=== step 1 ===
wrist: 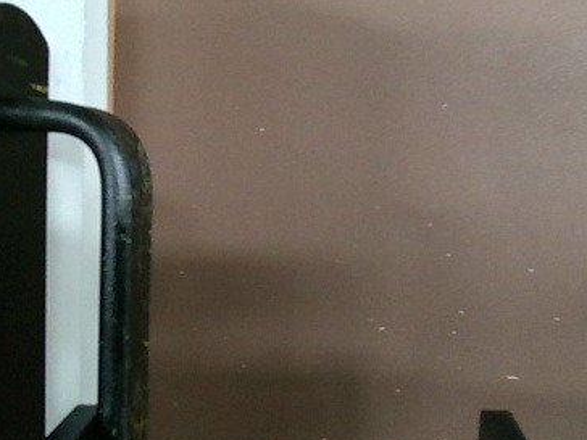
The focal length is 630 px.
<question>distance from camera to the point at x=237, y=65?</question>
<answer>28.9 centimeters</answer>
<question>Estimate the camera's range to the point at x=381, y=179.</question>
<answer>28.0 centimeters</answer>
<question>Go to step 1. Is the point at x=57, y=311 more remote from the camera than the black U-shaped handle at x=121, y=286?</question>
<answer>yes</answer>
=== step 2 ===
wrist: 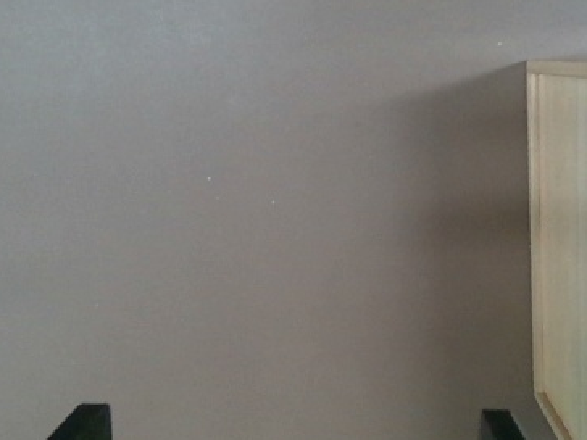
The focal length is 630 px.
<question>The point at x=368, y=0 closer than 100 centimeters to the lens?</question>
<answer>yes</answer>
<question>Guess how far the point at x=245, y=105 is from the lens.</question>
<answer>59.3 centimeters</answer>
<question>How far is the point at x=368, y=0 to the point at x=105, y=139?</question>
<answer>28.1 centimeters</answer>
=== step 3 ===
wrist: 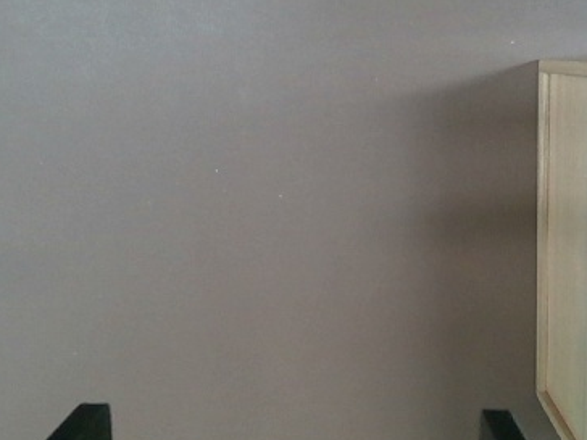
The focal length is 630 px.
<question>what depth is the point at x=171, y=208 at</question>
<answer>62.3 centimeters</answer>
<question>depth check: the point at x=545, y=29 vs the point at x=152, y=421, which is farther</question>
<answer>the point at x=152, y=421</answer>
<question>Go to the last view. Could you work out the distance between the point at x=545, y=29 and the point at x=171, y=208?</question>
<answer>39.1 centimeters</answer>
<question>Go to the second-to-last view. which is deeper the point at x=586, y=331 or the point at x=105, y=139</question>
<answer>the point at x=105, y=139</answer>
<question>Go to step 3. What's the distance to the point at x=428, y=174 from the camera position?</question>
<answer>59.4 centimeters</answer>
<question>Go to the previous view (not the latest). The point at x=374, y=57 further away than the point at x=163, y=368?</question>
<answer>no</answer>
